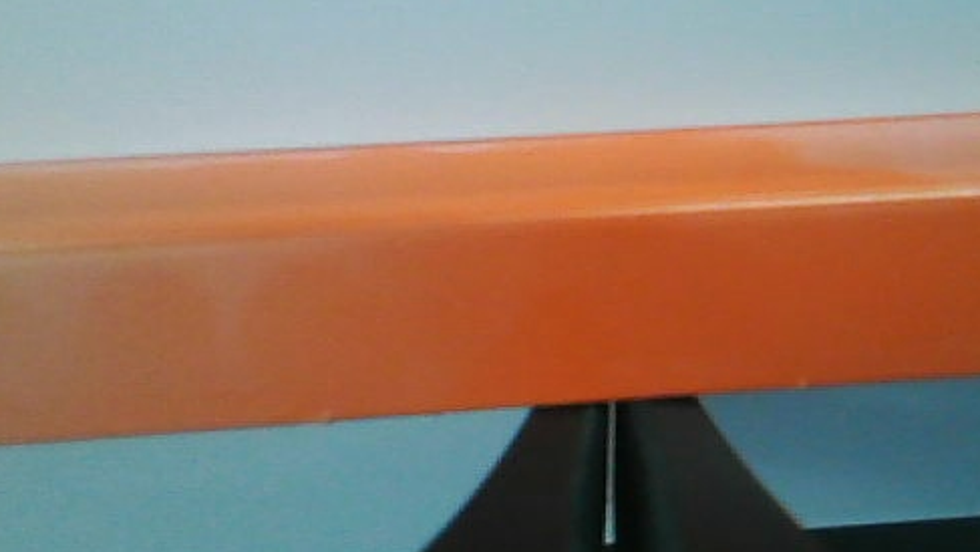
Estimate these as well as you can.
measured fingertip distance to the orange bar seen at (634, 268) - 3 centimetres.
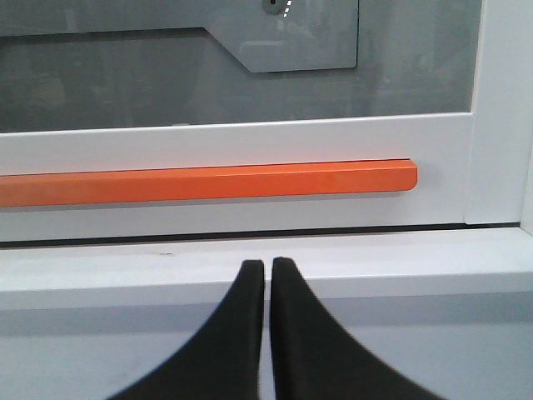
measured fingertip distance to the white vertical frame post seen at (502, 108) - 31 centimetres.
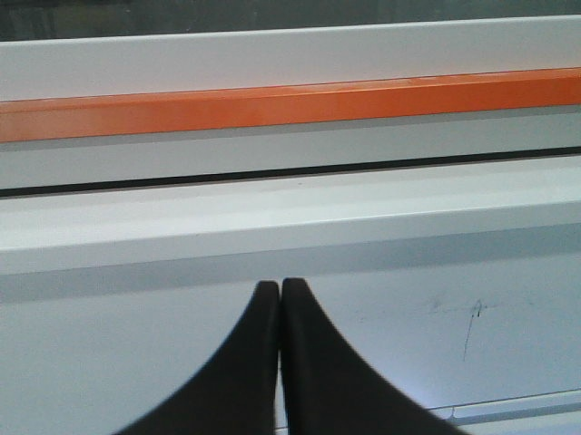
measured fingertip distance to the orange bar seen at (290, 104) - 20 centimetres.
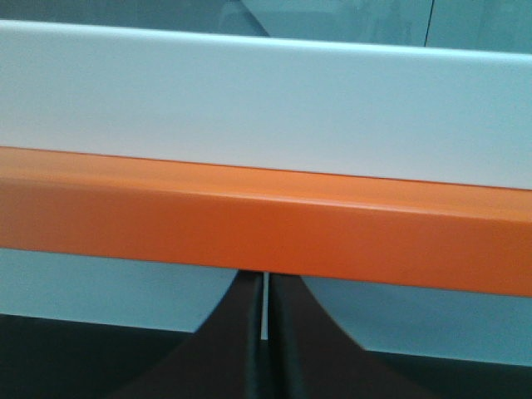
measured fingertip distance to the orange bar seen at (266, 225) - 3 centimetres.
